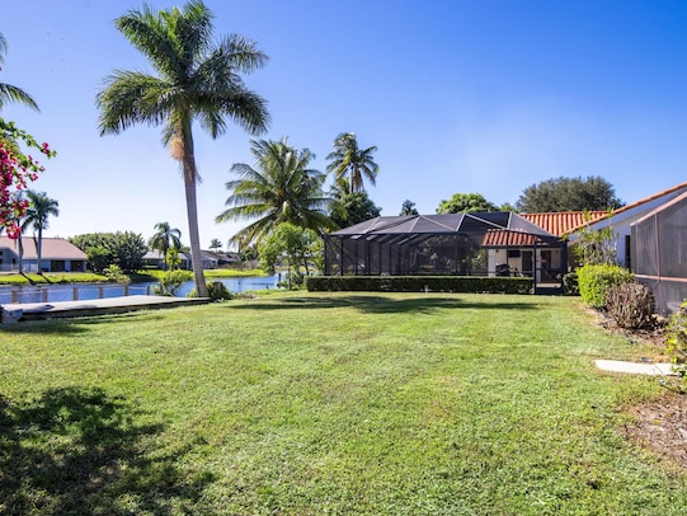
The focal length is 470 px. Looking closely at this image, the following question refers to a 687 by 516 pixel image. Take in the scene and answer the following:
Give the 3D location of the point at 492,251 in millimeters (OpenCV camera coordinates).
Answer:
(7820, -361, 24974)

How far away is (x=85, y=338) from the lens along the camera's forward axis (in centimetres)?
733

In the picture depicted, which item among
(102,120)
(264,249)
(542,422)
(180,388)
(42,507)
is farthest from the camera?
(264,249)

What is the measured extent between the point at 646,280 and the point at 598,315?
3.92 feet

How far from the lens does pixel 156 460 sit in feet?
9.95

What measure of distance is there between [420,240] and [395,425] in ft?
60.5

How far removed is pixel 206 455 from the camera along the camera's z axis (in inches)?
123

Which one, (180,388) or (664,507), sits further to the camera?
(180,388)

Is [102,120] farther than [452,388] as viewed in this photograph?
Yes

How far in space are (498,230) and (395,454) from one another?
18815 millimetres

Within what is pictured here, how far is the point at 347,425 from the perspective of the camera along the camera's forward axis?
367 centimetres

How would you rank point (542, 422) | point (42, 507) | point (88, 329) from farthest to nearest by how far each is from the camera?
point (88, 329)
point (542, 422)
point (42, 507)

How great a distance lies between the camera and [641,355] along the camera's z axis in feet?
20.5

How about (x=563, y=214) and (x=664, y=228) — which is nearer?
(x=664, y=228)

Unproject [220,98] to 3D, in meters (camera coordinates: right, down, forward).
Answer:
(-4.27, -5.52, 16.12)

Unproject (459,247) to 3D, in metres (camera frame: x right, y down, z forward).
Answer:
(5.02, -0.46, 20.56)

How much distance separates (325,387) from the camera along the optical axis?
15.4 feet

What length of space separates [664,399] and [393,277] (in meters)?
16.2

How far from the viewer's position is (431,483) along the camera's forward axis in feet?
9.18

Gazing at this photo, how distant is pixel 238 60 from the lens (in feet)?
52.0

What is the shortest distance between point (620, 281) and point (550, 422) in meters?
8.25

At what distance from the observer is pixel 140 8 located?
49.3ft

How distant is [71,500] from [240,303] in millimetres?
12751
